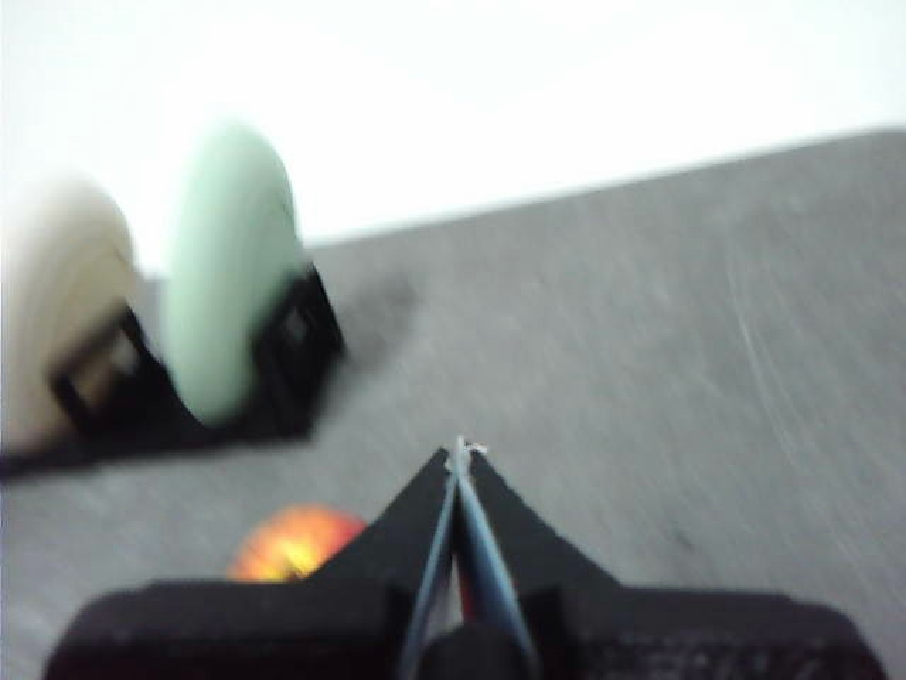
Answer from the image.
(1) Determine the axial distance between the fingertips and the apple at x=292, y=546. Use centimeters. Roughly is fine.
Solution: About 11 centimeters along the axis.
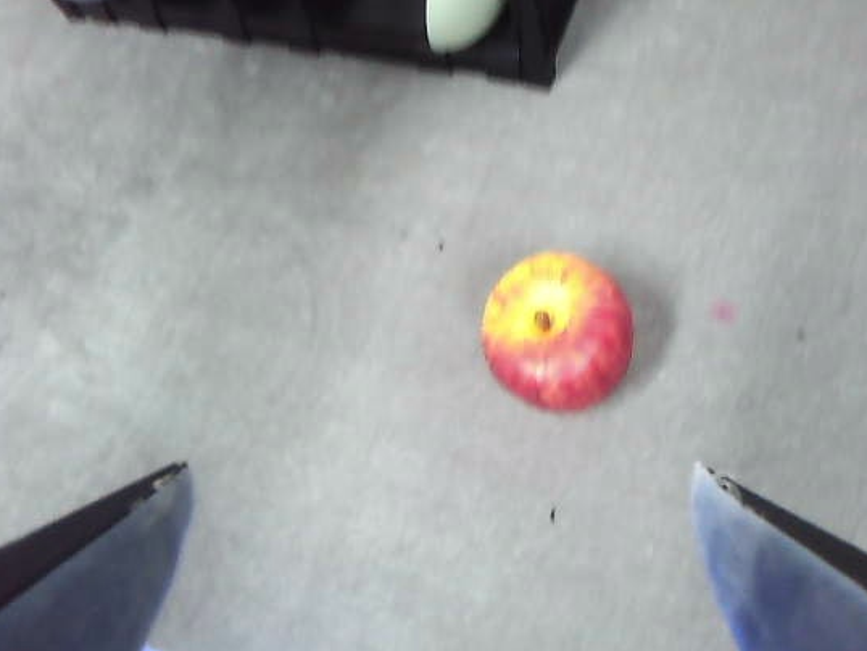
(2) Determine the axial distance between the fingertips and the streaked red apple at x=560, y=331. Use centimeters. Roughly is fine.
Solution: About 19 centimeters along the axis.
